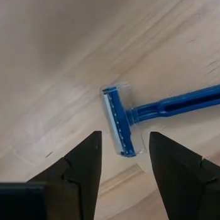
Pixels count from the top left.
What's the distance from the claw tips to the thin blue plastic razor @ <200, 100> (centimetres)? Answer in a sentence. Right now, the thin blue plastic razor @ <200, 100> is 4.9cm from the gripper tips.
